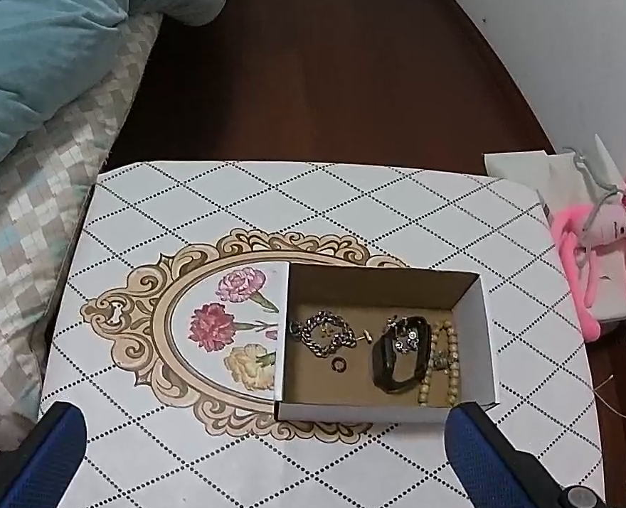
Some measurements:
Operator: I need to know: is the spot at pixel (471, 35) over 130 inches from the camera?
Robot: No
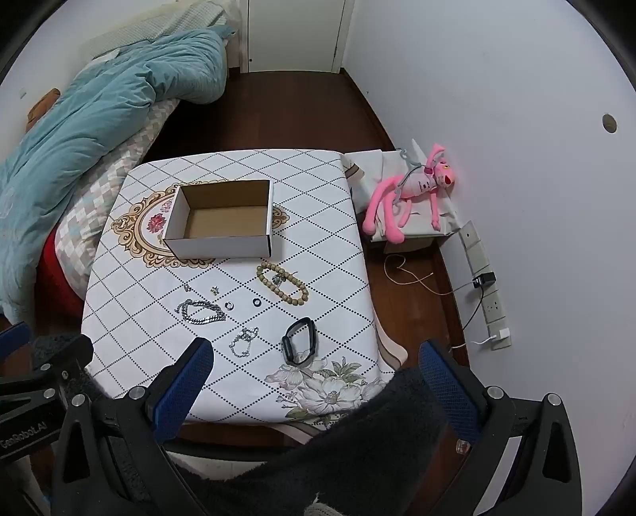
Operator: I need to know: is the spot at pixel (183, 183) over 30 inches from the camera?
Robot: No
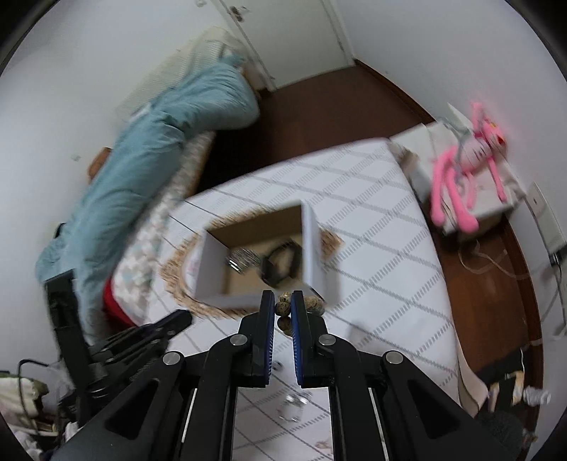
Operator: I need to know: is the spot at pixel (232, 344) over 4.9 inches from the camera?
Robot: No
